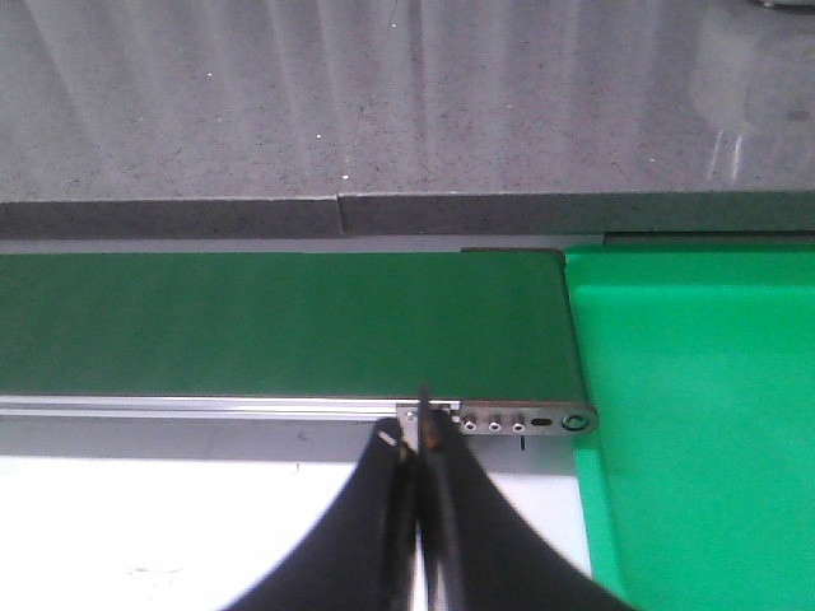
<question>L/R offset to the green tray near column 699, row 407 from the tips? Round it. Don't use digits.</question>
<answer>Right by eight inches</answer>
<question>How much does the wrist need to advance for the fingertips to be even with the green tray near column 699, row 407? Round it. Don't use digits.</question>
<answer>Eleven inches</answer>
